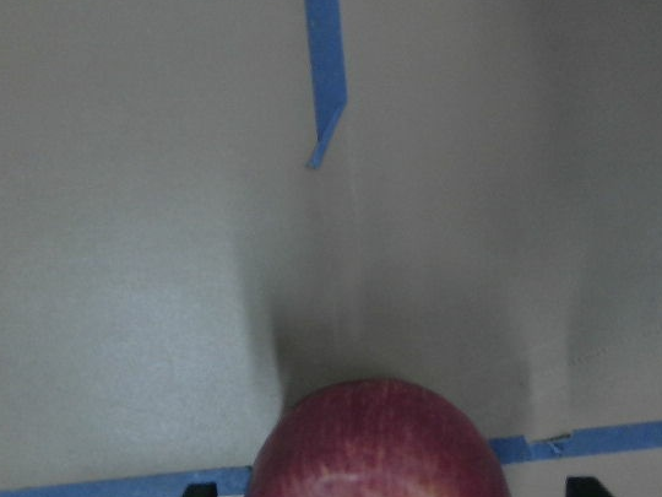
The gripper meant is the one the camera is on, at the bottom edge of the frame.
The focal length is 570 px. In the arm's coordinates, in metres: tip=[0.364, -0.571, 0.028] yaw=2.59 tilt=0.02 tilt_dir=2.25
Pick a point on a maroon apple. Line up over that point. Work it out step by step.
Maroon apple: at (376, 486)
Spot straight below the gripper: (387, 492)
Gap right in the picture ≈ -0.004 m
Gap up in the picture ≈ 0.015 m
Picture right, in the arm's axes = (cos(yaw), sin(yaw)) = (cos(2.59), sin(2.59)) = (-0.852, 0.524)
Picture up, in the arm's axes = (-sin(yaw), cos(yaw)) = (-0.524, -0.852)
Move = gap right × picture right + gap up × picture up = -0.004 × (-0.852, 0.524) + 0.015 × (-0.524, -0.852) = (-0.004, -0.015) m
New position = tip + move = (0.364, -0.571) + (-0.004, -0.015) = (0.360, -0.586) m
Distance to move = √((-0.004)² + (-0.015)²) = 0.016 m
Lined up before moving (within 0.02 m)? 0.016 < 0.02, so yes
